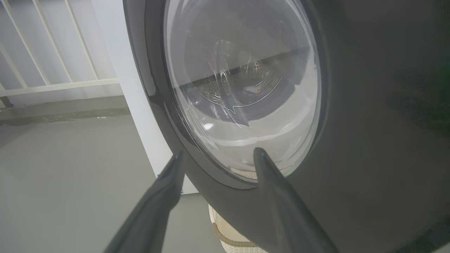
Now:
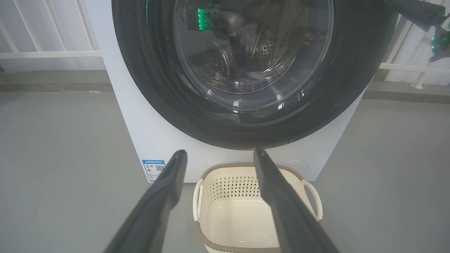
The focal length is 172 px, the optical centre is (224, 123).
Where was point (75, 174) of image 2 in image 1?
[93, 196]
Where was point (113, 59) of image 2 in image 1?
[129, 88]
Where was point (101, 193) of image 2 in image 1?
[120, 211]
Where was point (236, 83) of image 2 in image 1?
[235, 97]
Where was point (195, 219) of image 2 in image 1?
[212, 221]
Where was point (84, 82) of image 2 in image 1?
[91, 109]
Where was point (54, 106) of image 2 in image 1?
[64, 135]
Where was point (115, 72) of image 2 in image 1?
[131, 98]
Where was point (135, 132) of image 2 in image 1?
[150, 149]
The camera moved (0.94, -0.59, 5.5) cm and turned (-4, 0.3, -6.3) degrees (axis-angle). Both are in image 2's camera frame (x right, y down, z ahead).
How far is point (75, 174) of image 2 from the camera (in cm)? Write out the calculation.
Match in image 1: (93, 196)
Lens distortion: too large to triangulate
Estimated depth: about 60.4 cm
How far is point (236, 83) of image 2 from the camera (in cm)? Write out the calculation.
Match in image 1: (235, 97)
Lens distortion: small
Without the rotation = (235, 97) rotated by (4, -0.3, 6.3) degrees = (238, 86)
Disparity in y = 86 - 83 = 3 px, too small to triangulate
Estimated depth: about 39.7 cm
